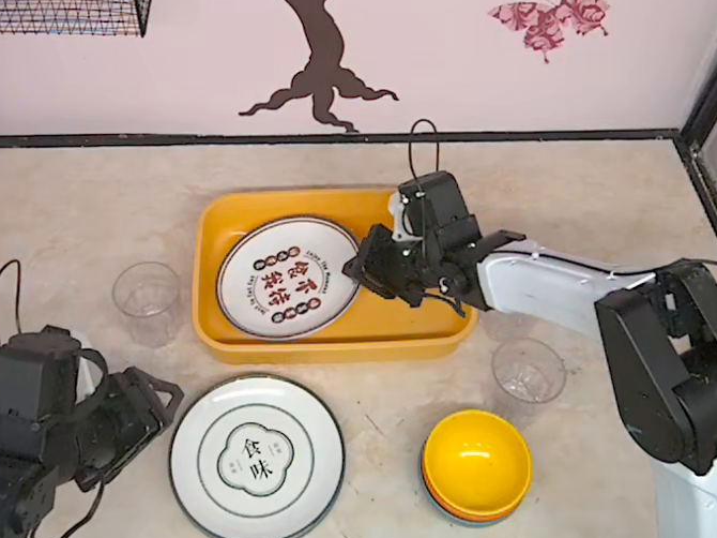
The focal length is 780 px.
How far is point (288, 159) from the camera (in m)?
1.22
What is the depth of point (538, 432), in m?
0.93
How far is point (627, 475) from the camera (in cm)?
89.4
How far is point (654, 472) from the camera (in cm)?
60.9
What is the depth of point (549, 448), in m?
0.91
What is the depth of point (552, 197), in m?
1.17
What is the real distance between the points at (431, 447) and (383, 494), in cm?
8.6
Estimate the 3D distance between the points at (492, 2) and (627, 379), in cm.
68.3
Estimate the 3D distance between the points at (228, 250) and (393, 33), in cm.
40.6
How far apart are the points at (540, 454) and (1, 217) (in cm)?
81.7
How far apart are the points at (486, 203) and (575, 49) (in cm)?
26.8
